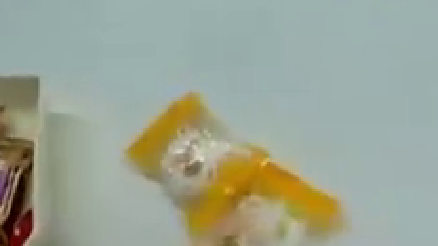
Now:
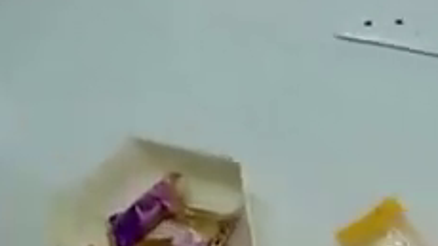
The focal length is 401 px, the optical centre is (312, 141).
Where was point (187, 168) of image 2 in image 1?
[8, 98]
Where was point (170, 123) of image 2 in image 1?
[13, 60]
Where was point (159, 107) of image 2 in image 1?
[7, 48]
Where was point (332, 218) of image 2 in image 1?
[139, 127]
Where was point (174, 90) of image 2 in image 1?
[23, 29]
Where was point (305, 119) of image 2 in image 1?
[130, 26]
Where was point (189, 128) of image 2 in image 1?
[27, 61]
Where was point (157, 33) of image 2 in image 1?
out of view
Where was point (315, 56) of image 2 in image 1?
out of view
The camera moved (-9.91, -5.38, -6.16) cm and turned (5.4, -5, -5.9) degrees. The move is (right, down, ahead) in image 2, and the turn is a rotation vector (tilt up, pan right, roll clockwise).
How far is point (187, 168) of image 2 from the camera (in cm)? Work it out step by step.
In image 1: (8, 98)
Lens distortion: too large to triangulate
Estimated depth: about 31.7 cm
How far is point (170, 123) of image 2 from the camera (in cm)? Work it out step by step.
In image 1: (13, 60)
Lens distortion: too large to triangulate
Estimated depth: about 37.7 cm
